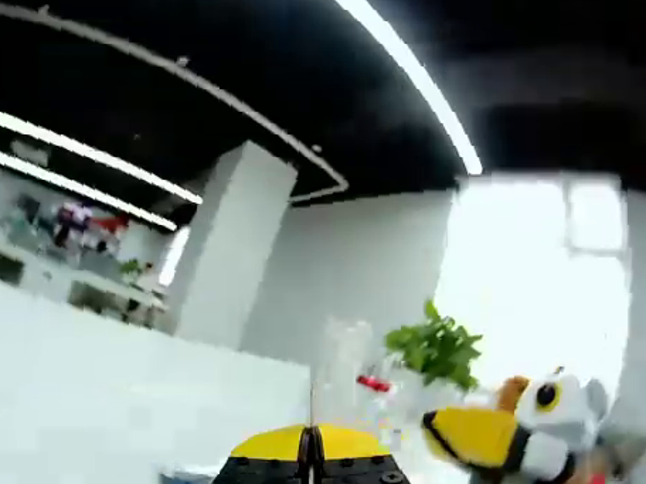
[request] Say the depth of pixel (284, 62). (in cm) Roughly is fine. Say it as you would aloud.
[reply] Two hundred sixteen centimetres.
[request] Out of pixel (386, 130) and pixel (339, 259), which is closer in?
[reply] Pixel (386, 130).
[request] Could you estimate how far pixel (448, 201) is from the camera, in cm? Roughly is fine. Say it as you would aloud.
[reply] Two hundred seventy-one centimetres.
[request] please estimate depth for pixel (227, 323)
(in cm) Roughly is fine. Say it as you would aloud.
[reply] Two hundred seventy-five centimetres.
